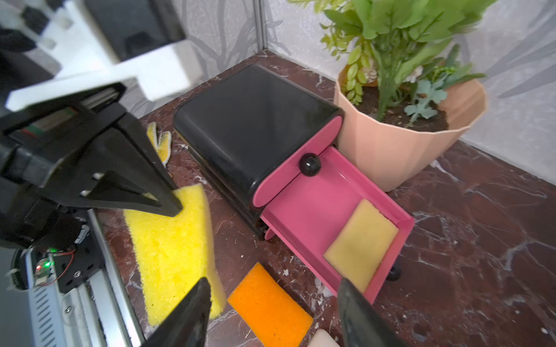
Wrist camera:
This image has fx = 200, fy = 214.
Operator: To keep a tool well away from the bright yellow sponge seen at 172,241, on which side of the round black knob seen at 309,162 should it wait, right or left in the image?
Robot: right
Operator: If the arm is centered on the orange sponge seen at 273,315 and needs to be centered on the bright yellow sponge seen at 172,241, does it move right or left in the camera view?
Robot: left
Operator: Suppose scene points in front of the lens get negative z values. Which object's z is the minimum of the two, the orange sponge seen at 273,315 or the bright yellow sponge seen at 172,241?
Robot: the orange sponge
Operator: Relative to the round black knob, does the bright yellow sponge seen at 172,241 belong to the background or the foreground of the shot?
Robot: the foreground
Operator: If only the round black knob can be moved, which way, left or right, should it go in the camera image to line up with the gripper?
Robot: left
Operator: Picture a shutter sliding down over the image from the top. Which gets covered first: the orange sponge seen at 273,315 or the bright yellow sponge seen at 172,241?
Robot: the bright yellow sponge
